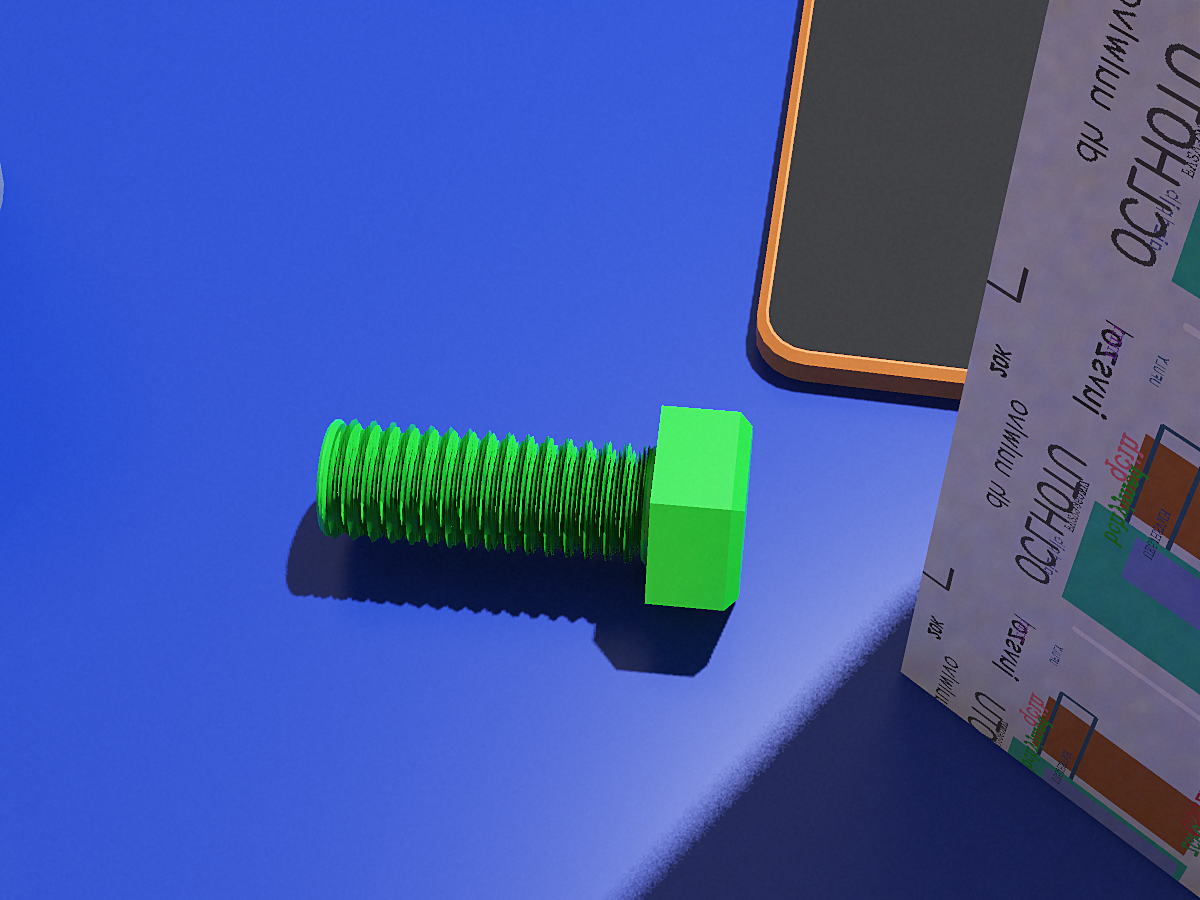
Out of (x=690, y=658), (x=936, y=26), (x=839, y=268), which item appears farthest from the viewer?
(x=936, y=26)

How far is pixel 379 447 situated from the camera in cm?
32.2

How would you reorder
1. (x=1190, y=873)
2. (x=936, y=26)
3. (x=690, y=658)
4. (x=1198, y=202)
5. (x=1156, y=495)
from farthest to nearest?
(x=936, y=26)
(x=690, y=658)
(x=1190, y=873)
(x=1156, y=495)
(x=1198, y=202)

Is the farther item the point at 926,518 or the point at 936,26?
the point at 936,26

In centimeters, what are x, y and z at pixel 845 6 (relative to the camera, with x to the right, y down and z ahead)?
(4.8, -8.7, 39.3)

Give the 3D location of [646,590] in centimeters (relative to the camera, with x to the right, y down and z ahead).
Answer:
(0.7, 2.2, 31.3)

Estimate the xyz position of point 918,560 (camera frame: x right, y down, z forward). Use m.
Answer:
(0.053, 0.018, 0.335)

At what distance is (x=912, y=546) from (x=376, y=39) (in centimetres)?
15.4

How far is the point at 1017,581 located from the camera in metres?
0.28

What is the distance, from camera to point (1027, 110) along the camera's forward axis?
21.2 centimetres

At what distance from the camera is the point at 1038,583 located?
0.900 feet

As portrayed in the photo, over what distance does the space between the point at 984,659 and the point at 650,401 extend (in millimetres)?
83

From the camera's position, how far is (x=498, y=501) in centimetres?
31.9

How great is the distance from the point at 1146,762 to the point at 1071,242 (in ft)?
0.32

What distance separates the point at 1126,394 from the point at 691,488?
0.293 ft

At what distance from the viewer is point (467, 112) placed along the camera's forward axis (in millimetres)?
392

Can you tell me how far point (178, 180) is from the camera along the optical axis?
38.4 cm

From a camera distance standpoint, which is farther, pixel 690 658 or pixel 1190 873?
pixel 690 658

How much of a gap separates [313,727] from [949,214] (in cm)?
14.6

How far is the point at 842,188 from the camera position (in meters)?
0.37

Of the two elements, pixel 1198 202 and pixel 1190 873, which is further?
pixel 1190 873

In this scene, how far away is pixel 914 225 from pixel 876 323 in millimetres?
23

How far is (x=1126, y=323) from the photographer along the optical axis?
224mm
